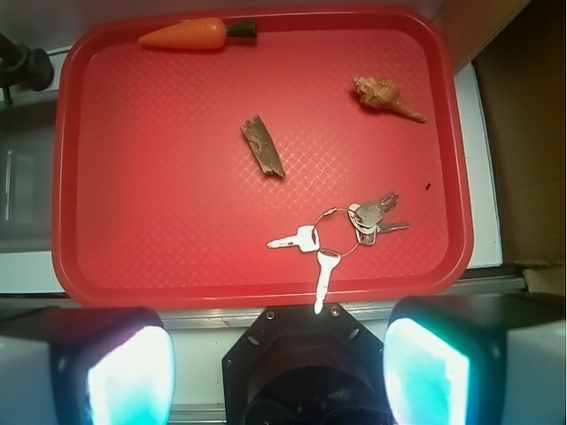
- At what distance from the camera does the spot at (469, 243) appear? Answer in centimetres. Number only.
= 27.2
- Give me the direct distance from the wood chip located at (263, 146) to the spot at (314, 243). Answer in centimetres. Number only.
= 10.7
